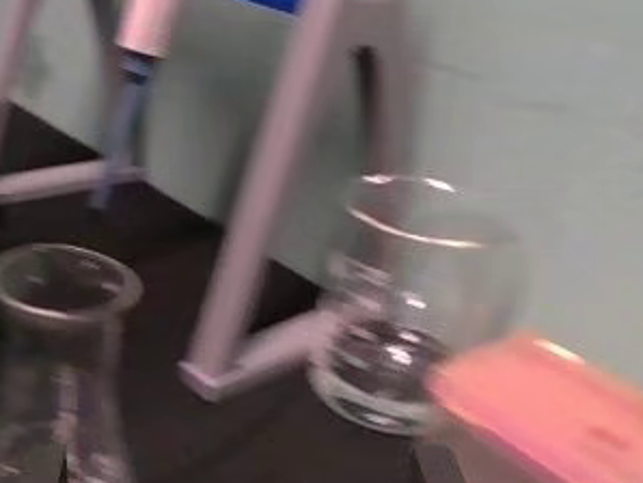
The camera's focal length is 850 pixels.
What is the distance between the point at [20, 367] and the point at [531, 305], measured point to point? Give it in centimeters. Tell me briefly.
Roughly 32.8 cm in a straight line.

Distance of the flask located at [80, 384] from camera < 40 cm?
yes

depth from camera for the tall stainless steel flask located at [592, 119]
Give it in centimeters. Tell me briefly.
There isn't a tall stainless steel flask in this view.

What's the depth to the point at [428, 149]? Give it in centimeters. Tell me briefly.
Depth: 53.3 cm.

